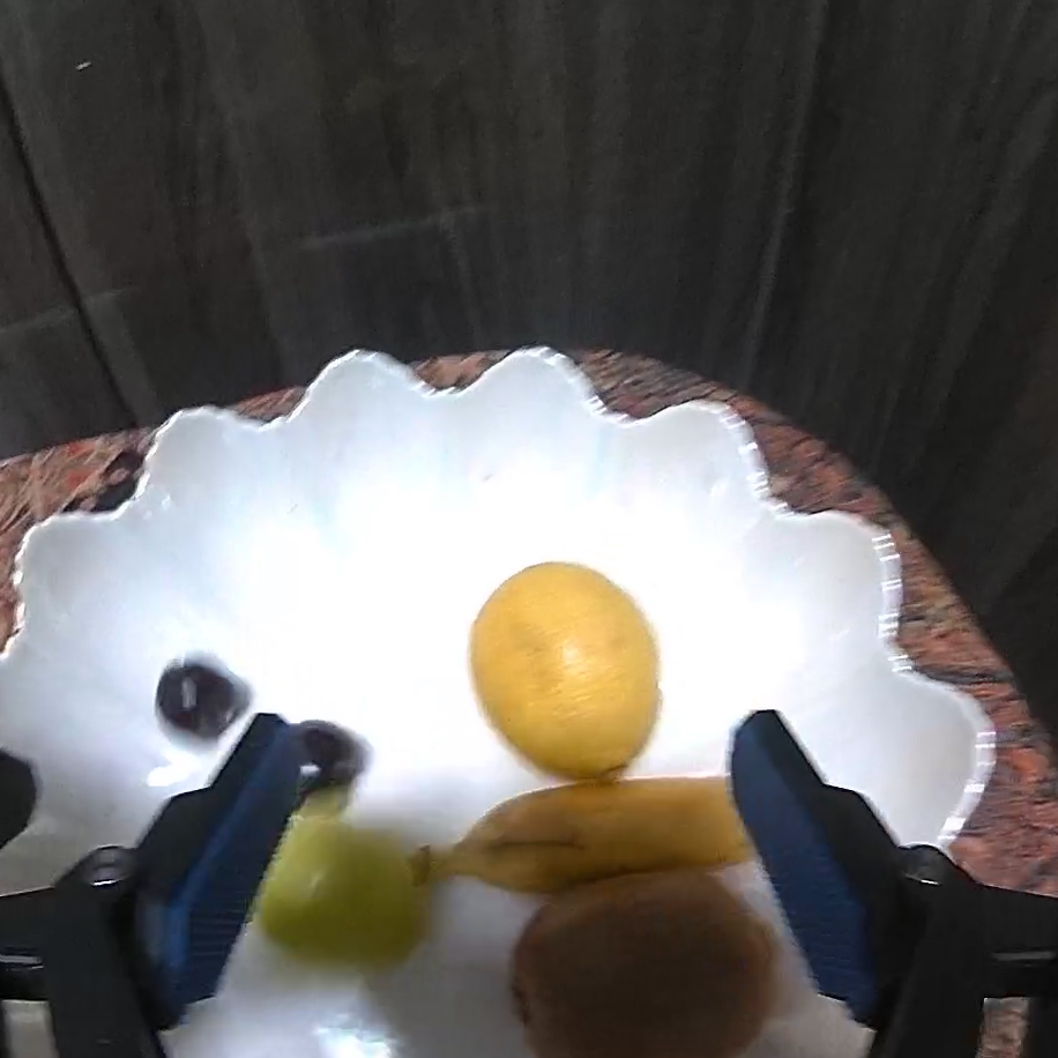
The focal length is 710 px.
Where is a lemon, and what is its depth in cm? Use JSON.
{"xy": [565, 668], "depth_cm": 17.8}
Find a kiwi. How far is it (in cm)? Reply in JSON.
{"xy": [643, 977], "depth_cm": 13.0}
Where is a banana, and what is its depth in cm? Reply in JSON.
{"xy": [620, 833], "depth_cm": 17.1}
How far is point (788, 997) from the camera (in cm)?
14.4
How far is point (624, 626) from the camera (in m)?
0.184
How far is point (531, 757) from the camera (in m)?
0.186
